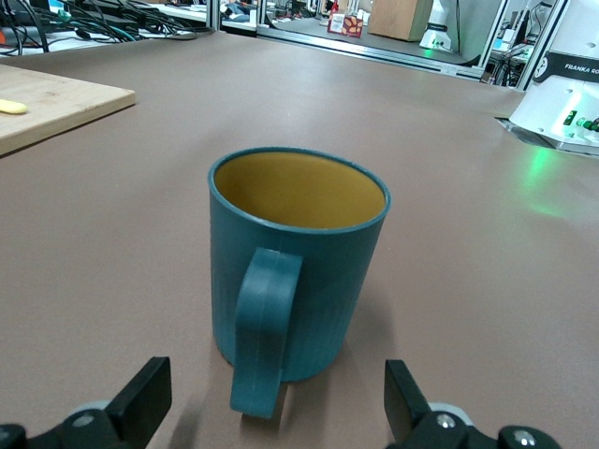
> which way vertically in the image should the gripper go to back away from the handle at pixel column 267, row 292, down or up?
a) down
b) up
a
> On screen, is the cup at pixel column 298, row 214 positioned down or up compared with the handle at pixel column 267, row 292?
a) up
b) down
a
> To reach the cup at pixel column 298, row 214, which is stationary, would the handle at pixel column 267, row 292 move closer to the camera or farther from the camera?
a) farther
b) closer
a
